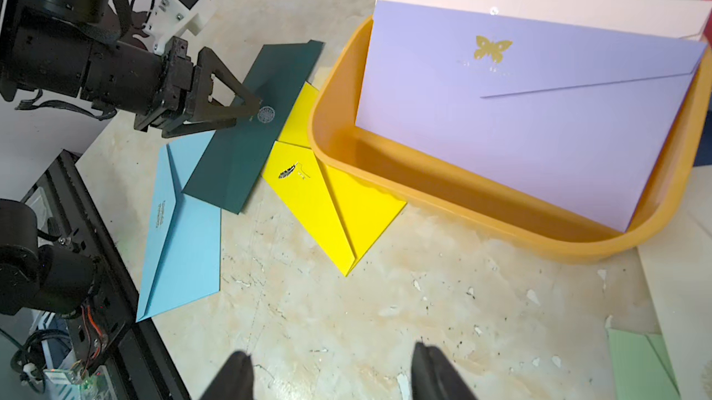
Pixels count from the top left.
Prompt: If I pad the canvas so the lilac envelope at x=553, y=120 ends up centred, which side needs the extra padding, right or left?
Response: right

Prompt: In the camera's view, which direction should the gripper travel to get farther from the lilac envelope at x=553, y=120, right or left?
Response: left

